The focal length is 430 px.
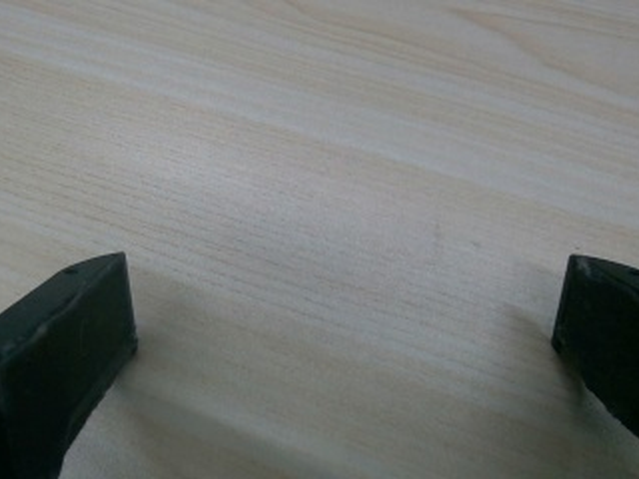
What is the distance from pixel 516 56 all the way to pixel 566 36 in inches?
0.85

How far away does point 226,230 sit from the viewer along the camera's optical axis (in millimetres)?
109

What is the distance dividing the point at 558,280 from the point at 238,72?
0.352ft

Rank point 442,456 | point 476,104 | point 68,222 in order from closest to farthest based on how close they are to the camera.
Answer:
point 442,456 → point 68,222 → point 476,104

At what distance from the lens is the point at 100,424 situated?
0.288 ft

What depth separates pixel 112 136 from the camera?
0.122m

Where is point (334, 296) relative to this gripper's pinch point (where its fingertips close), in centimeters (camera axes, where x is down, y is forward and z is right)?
(0.5, -1.0, -0.1)

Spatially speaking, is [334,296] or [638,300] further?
[334,296]

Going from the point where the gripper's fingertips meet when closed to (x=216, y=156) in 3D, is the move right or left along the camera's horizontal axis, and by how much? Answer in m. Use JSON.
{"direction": "left", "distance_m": 0.034}

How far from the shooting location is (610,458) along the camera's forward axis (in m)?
0.089

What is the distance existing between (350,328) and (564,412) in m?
0.048

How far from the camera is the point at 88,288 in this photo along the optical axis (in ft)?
0.230

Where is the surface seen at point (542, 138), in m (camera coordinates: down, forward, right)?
(-0.029, 0.126, 0.064)

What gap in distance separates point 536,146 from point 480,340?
0.061 m

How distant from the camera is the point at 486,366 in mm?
96

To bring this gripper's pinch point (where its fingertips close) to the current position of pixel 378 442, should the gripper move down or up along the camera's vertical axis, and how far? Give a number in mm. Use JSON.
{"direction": "down", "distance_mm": 33}

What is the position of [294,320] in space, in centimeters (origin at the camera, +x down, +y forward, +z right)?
(1.9, 9.9, -0.6)

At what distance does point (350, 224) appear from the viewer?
0.111 m

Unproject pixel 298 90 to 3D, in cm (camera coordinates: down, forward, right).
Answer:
(-4.5, 13.2, -0.7)

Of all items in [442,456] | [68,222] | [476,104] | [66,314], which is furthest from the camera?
[476,104]

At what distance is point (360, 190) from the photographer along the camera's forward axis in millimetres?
116

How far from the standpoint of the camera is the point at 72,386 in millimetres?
66

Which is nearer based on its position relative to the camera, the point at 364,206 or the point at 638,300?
the point at 638,300

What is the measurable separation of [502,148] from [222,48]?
0.302 feet

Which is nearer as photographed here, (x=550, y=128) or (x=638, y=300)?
(x=638, y=300)

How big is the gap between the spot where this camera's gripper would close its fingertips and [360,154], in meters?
0.034

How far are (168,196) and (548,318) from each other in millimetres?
98
